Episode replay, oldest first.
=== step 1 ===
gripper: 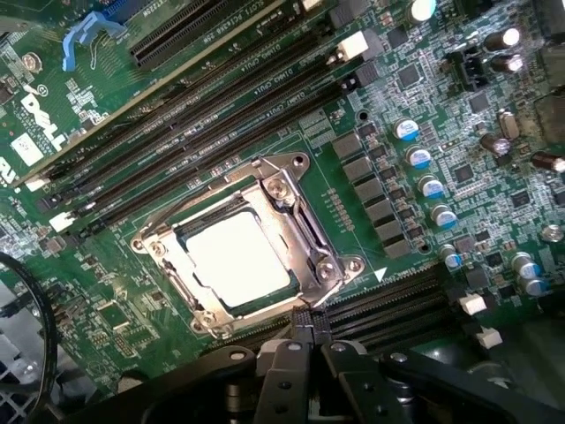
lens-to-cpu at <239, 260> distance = 16.6 cm.
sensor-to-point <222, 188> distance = 16.0 cm.
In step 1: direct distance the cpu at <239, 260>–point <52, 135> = 10.7 cm.
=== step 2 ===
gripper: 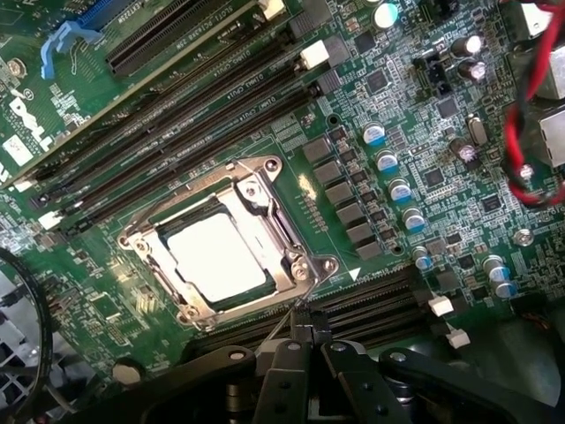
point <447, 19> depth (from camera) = 12.2 cm.
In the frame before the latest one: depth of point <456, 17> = 12.4 cm.
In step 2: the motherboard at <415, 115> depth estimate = 13.7 cm.
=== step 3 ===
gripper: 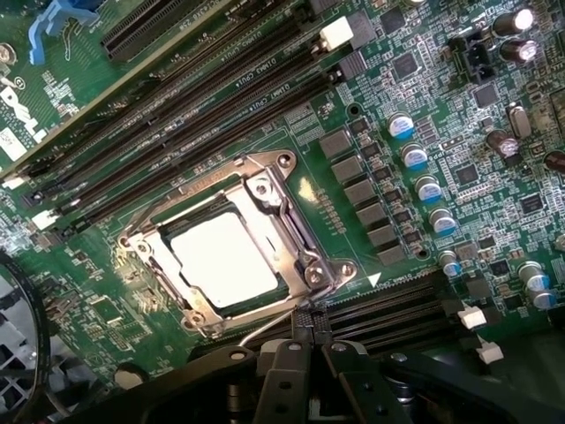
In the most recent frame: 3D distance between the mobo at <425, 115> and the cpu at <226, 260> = 10.1 cm.
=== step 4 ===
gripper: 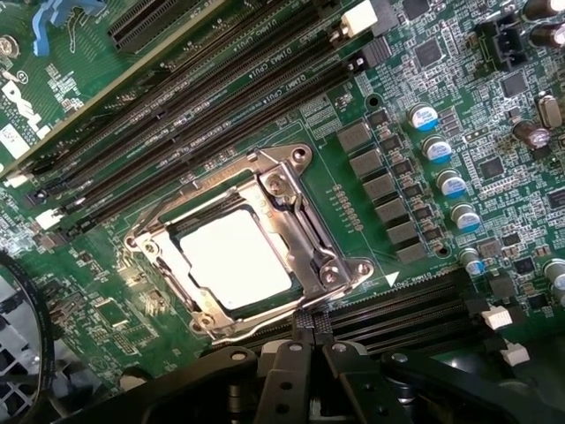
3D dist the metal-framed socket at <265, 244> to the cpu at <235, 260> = 1.7 cm.
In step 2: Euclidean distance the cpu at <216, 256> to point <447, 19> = 13.7 cm.
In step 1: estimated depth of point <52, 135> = 16.4 cm.
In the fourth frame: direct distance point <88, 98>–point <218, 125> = 5.8 cm.
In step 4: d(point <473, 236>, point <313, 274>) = 6.5 cm.
